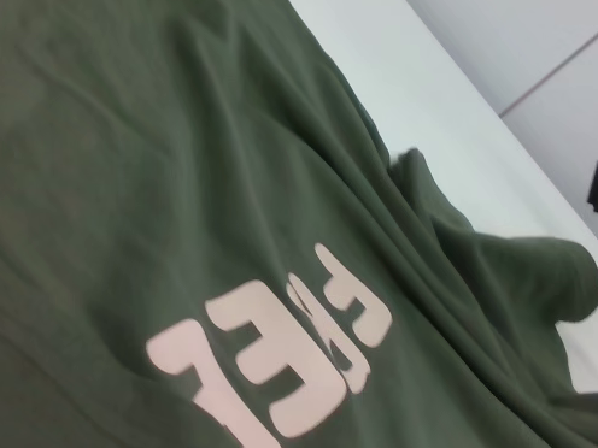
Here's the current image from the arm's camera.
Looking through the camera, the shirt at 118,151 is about 26.6 cm away.
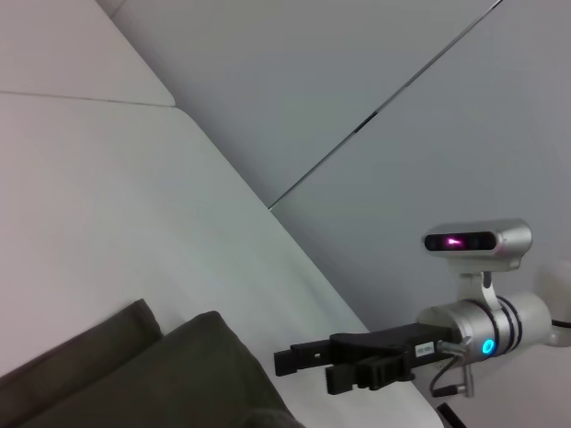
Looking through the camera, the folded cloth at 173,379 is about 39.0 cm away.
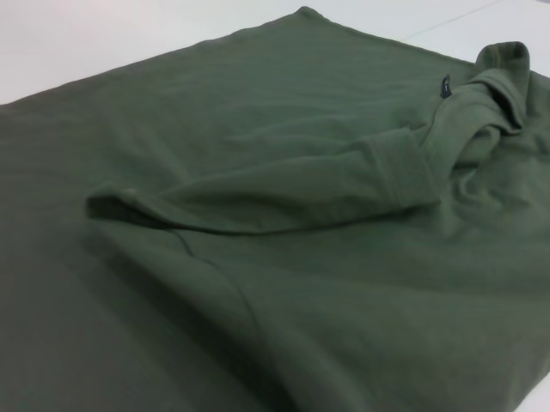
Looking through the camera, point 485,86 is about 43.3 cm away.
